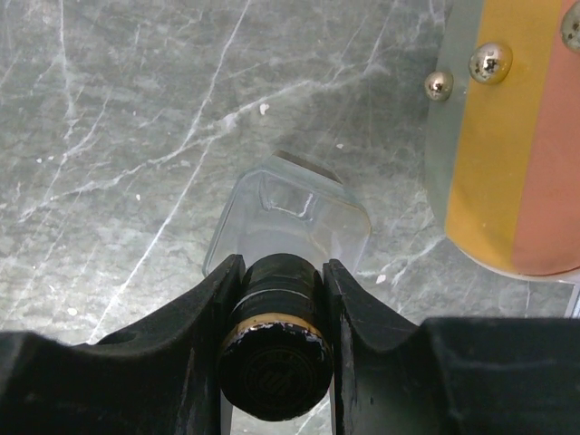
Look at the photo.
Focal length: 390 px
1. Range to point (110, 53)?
The camera is 0.344 m from point (110, 53).
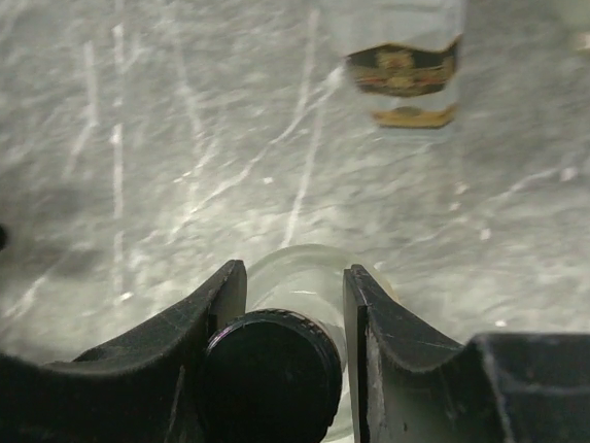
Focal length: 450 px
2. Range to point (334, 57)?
The camera is 0.399 m from point (334, 57).
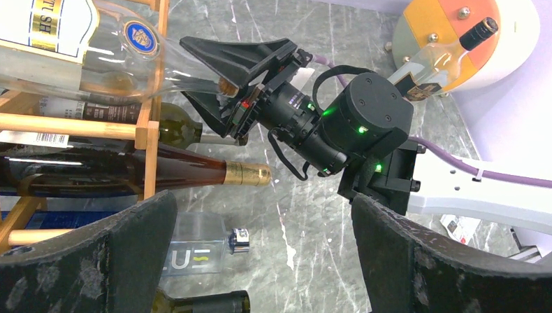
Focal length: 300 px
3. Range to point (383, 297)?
The camera is 0.107 m from point (383, 297).
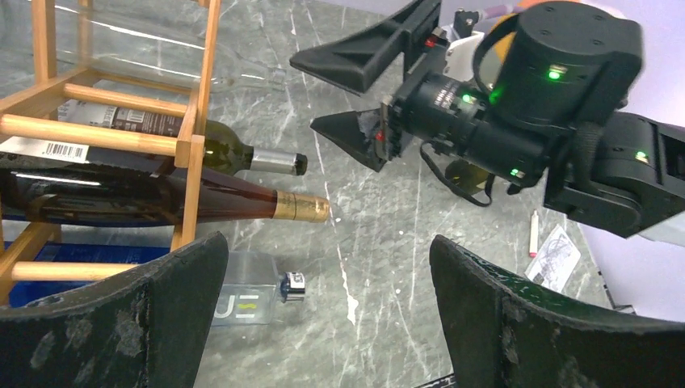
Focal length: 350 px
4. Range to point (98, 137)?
The camera is 0.221 m from point (98, 137).
